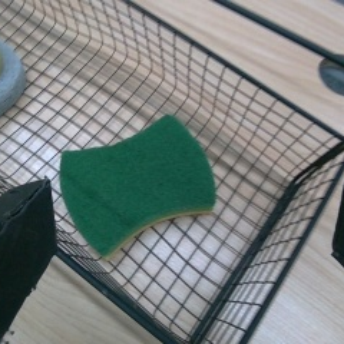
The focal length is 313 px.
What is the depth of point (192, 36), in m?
0.294
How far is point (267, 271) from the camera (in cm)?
21.5
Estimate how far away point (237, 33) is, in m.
0.298
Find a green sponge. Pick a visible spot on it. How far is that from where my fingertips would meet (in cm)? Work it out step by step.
Where the fingertips would meet: pixel (191, 189), depth ~ 11.2 cm
Green sponge: pixel (138, 184), depth ~ 20.9 cm
Ahead = object depth - fingertip depth = 20.9 - 11.2 = 9.7 cm
Right of the fingertips ~ -2.8 cm
Down from the fingertips ~ 0.2 cm
Straight-line distance = sqrt(ahead**2 + right**2 + down**2) = sqrt(9.7**2 + (-2.8)**2 + 0.2**2) = 10.1 cm
